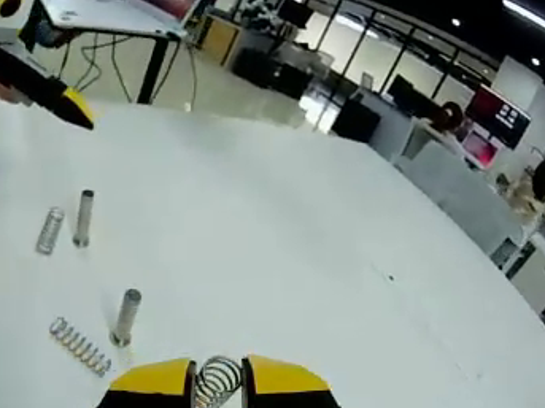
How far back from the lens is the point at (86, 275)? roughly 25.1cm
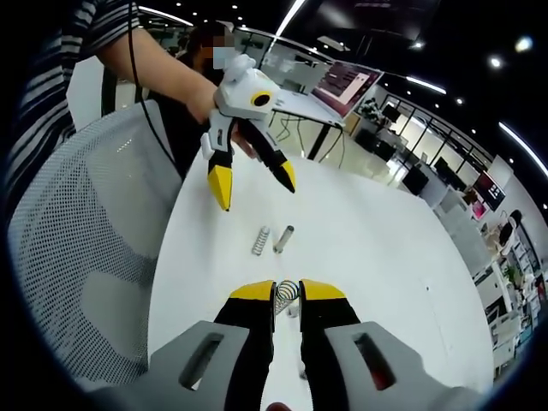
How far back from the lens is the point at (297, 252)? roughly 30.0cm
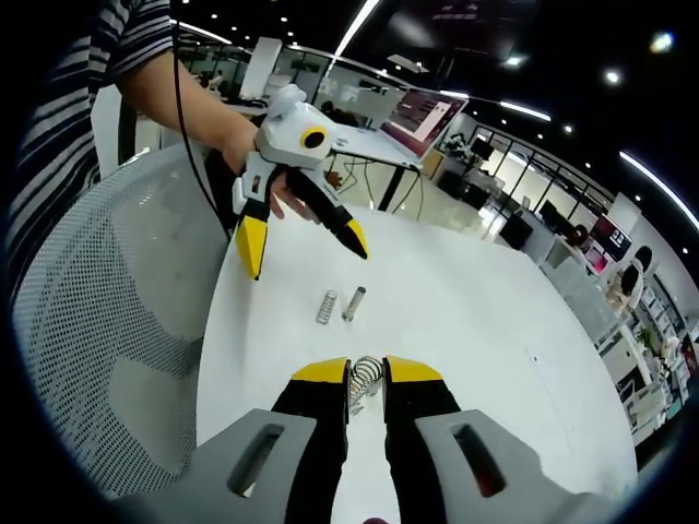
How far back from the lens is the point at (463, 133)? roughly 488.3cm
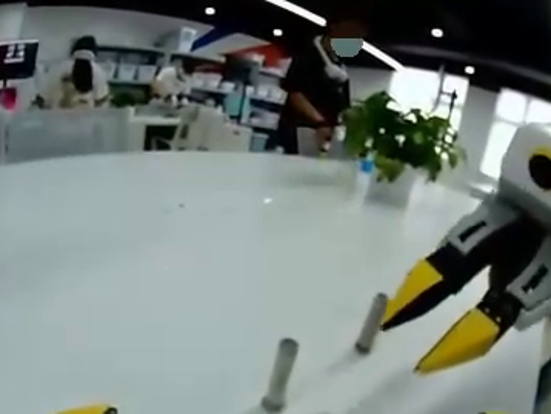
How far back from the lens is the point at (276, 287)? roughly 35.7cm
